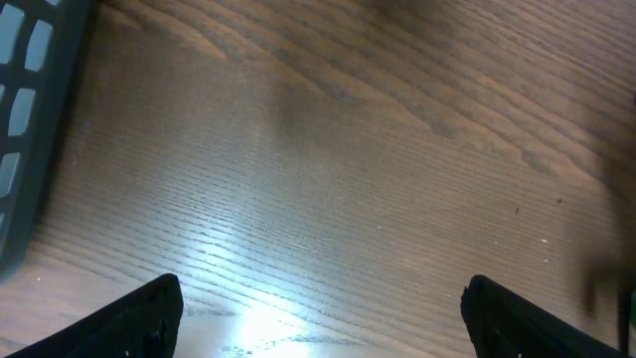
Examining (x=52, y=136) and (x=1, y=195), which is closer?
(x=1, y=195)

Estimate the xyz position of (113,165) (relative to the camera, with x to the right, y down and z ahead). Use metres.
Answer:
(-0.148, -0.010, 0.229)

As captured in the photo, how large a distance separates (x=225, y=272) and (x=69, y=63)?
0.593 feet

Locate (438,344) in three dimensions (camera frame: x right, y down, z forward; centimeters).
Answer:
(10.1, 14.1, 27.5)

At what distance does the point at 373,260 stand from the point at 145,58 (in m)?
0.224

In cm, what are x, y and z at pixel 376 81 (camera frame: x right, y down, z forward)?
(4.1, -7.4, 24.2)

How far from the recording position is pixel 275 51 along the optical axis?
0.759ft

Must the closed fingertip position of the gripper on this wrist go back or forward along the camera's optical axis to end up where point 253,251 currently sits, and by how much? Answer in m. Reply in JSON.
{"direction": "forward", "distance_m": 0.152}

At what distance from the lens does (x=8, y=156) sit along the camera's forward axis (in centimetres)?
19.5

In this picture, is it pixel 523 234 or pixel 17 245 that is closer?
pixel 17 245

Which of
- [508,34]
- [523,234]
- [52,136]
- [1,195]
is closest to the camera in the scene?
[1,195]

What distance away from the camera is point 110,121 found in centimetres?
22.6

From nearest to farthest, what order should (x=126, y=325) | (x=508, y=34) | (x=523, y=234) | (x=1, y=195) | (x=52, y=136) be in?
(x=126, y=325), (x=1, y=195), (x=52, y=136), (x=508, y=34), (x=523, y=234)

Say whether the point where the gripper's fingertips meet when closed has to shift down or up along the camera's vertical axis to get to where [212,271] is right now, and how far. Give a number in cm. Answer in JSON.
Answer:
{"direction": "down", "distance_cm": 3.7}

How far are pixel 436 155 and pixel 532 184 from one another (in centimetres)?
8.8

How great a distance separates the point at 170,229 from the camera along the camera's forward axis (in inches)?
9.41

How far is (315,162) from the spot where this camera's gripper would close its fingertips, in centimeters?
15.6

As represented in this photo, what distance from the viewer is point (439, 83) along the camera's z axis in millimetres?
247

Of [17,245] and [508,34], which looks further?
[508,34]

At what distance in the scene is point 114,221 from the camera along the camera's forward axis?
23.4cm

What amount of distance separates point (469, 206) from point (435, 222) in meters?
0.031

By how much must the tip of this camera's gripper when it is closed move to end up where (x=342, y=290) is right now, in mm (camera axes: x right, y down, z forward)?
(18, 56, 164)

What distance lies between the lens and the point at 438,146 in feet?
0.829

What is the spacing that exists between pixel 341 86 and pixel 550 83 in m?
0.169

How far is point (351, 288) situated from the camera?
0.260 m

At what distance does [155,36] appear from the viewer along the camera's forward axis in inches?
8.75

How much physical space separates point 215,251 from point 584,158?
310 mm
